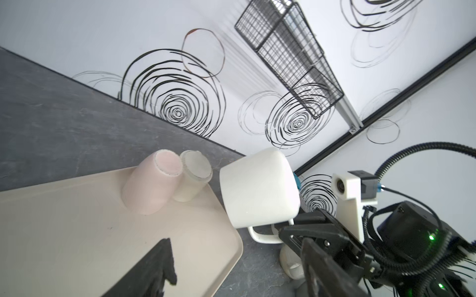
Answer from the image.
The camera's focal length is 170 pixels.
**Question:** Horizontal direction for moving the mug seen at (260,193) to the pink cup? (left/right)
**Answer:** left

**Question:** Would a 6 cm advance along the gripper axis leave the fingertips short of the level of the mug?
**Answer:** Yep

